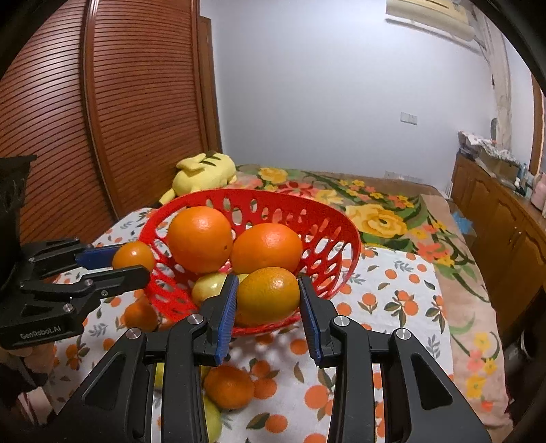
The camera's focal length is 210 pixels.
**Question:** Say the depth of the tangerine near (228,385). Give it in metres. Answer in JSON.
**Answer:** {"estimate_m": 0.136}

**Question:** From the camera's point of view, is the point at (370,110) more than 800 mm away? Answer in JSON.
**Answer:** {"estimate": true}

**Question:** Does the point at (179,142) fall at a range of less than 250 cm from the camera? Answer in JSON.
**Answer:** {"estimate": true}

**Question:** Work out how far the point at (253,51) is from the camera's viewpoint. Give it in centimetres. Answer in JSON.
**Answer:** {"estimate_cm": 154.7}

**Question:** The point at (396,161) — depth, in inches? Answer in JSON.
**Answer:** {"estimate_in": 66.9}

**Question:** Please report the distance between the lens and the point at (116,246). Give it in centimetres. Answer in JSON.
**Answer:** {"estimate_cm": 14.8}

